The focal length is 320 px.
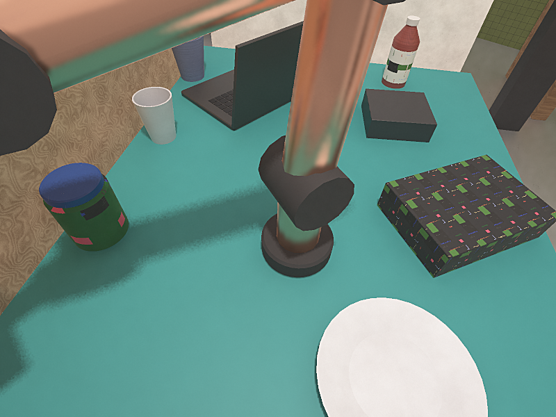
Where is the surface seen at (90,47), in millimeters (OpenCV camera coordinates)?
(-121, -104, 208)

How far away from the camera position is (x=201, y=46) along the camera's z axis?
0.821 m

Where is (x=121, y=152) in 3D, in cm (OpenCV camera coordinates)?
(-40.7, -14.5, 83.3)

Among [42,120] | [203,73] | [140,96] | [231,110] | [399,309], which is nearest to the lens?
[42,120]

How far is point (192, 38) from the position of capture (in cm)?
23.4

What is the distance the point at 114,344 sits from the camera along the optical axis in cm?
42.5

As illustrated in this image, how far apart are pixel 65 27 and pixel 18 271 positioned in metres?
0.555

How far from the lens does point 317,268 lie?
488 mm

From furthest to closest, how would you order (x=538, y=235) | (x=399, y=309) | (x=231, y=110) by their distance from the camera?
1. (x=231, y=110)
2. (x=538, y=235)
3. (x=399, y=309)

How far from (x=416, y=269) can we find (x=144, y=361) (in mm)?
417

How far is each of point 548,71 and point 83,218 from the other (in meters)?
2.277

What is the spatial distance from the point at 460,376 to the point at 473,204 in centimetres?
26.7

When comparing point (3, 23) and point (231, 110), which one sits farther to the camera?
point (231, 110)

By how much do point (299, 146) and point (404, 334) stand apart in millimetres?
298

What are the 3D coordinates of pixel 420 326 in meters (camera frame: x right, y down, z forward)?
(0.195, 0.161, 0.439)

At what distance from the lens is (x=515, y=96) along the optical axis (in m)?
1.852

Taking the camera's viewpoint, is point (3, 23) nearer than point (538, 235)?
Yes

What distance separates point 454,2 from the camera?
925 mm

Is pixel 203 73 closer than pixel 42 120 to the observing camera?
No

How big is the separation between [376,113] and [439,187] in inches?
9.64

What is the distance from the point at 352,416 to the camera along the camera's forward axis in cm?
37.0

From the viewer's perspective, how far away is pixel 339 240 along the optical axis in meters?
0.545

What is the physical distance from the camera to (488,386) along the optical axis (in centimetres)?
40.5
